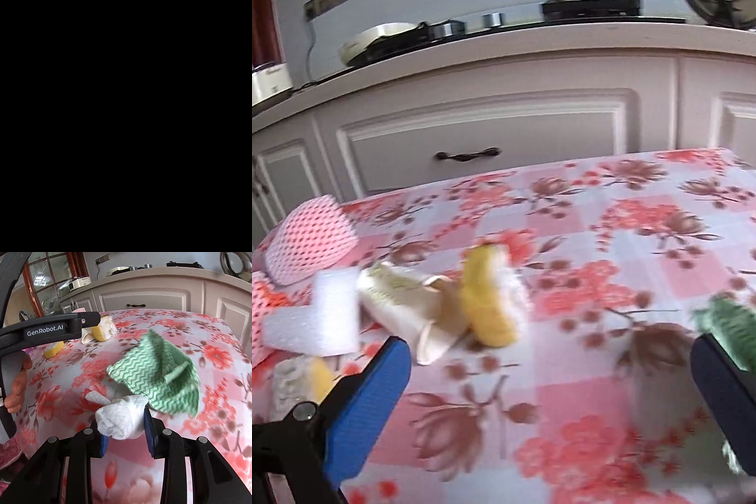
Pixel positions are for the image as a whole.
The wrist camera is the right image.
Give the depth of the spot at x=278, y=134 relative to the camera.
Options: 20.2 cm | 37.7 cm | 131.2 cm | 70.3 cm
70.3 cm
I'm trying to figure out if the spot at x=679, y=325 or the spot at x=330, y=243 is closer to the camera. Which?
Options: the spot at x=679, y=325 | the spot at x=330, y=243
the spot at x=679, y=325
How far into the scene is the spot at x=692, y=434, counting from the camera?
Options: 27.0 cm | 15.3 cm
15.3 cm
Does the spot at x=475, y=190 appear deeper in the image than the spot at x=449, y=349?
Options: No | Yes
Yes
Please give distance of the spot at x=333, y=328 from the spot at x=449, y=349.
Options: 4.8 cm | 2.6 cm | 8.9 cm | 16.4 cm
8.9 cm
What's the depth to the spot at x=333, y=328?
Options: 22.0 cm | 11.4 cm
22.0 cm
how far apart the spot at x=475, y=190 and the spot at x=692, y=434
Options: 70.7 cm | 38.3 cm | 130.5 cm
38.3 cm
